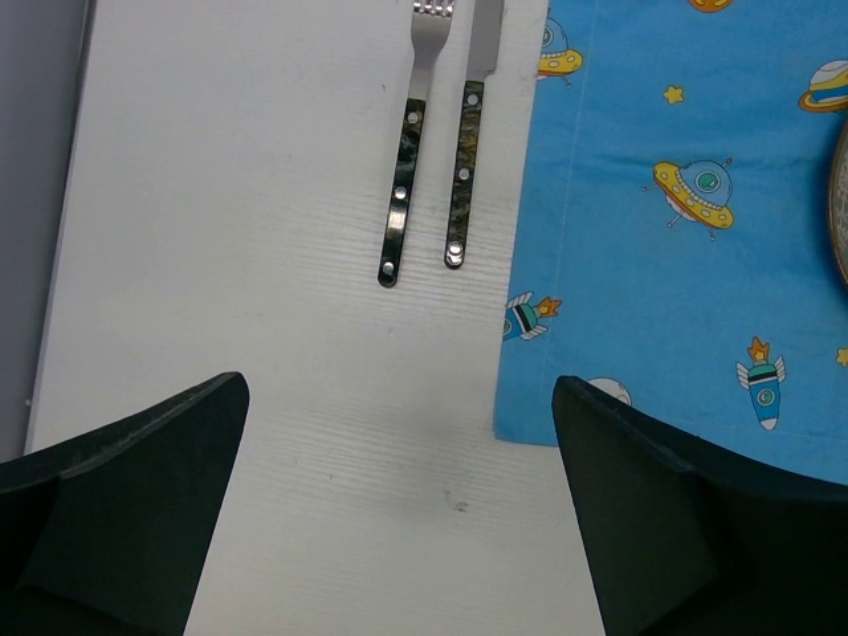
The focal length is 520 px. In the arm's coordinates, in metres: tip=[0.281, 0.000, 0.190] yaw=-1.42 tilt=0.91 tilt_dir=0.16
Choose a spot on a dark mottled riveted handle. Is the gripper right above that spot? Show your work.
Dark mottled riveted handle: pixel (400, 179)
Spot straight below the gripper: (415, 360)
Gap right in the picture ~ -0.009 m
Gap up in the picture ~ 0.111 m
Picture right, in the arm's axes = (cos(yaw), sin(yaw)) = (cos(-1.42), sin(-1.42)) = (0.150, -0.989)
Picture up, in the arm's axes = (-sin(yaw), cos(yaw)) = (0.989, 0.150)
Move = gap right * picture right + gap up * picture up = -0.009 * (0.150, -0.989) + 0.111 * (0.989, 0.150) = (0.108, 0.026) m
Goal = tip + move = (0.281, 0.000) + (0.108, 0.026) = (0.389, 0.026) m
Length of the move = sqrt(0.108**2 + 0.026**2) = 0.111 m
Lined up (within 0.02 m)? 0.111 >= 0.02, so no
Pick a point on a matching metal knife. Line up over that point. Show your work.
Matching metal knife: pixel (464, 159)
Spot straight below the gripper: (415, 360)
Gap right in the picture ~ 0.029 m
Gap up in the picture ~ 0.124 m
Picture right, in the arm's axes = (cos(yaw), sin(yaw)) = (cos(-1.42), sin(-1.42)) = (0.150, -0.989)
Picture up, in the arm's axes = (-sin(yaw), cos(yaw)) = (0.989, 0.150)
Move = gap right * picture right + gap up * picture up = 0.029 * (0.150, -0.989) + 0.124 * (0.989, 0.150) = (0.127, -0.010) m
Goal = tip + move = (0.281, 0.000) + (0.127, -0.010) = (0.408, -0.010) m
Length of the move = sqrt(0.127**2 + (-0.010)**2) = 0.127 m
Lined up to begin with (within 0.02 m)? 0.127 >= 0.02, so no
